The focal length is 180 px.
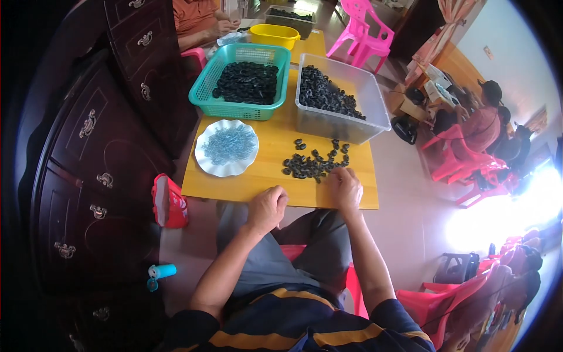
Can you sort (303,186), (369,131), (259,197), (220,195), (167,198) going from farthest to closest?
(167,198) > (369,131) > (303,186) > (220,195) > (259,197)

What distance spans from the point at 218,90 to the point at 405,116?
5.109ft

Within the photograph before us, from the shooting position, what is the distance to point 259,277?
1.428ft

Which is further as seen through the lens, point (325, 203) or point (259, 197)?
point (325, 203)

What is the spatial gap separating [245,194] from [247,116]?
24.1 centimetres

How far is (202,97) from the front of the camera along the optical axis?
1.652ft

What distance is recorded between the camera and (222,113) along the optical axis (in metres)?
0.505

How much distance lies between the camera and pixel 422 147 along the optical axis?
4.495 ft

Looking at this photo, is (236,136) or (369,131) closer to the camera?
(236,136)

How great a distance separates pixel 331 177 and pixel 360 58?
4.540ft

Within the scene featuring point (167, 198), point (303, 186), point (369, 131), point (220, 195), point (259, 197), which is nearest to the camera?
point (259, 197)

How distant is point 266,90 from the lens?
0.597 meters

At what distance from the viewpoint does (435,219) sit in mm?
1105

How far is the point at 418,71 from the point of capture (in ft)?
4.554

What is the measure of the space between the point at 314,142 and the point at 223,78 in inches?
17.04

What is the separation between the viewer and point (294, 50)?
748 mm

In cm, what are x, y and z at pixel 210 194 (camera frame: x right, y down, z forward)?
(-22.4, 4.7, 44.9)

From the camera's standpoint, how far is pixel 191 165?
462mm

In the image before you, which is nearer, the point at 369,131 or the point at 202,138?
the point at 202,138

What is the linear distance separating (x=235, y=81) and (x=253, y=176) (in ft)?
1.273

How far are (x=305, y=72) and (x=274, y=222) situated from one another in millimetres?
488

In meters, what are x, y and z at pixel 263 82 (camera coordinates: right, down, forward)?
(-0.113, -0.353, 0.603)

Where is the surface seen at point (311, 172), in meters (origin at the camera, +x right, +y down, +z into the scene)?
(0.052, -0.014, 0.525)
